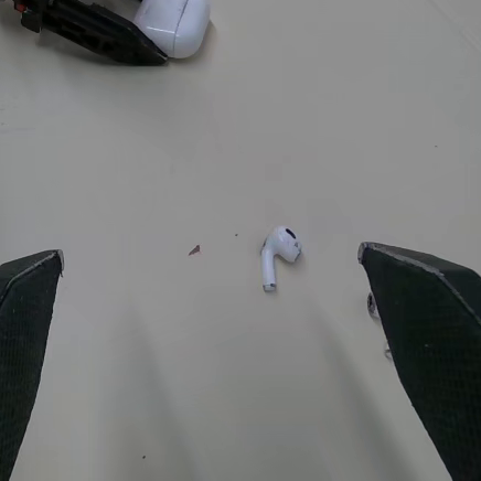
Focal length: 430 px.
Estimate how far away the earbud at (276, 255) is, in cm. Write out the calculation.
True span ≈ 2.5 cm
Edge pixels: (262, 275), (293, 233)
Apparent span = √((293 - 262)² + (275 - 233)²) = 52 px
Distance from the camera = focal length · true span / apparent span = 430 · 2.5 / 52 = 20.7 cm
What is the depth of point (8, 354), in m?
0.071
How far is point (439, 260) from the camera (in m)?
0.082
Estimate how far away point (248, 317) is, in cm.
19.2
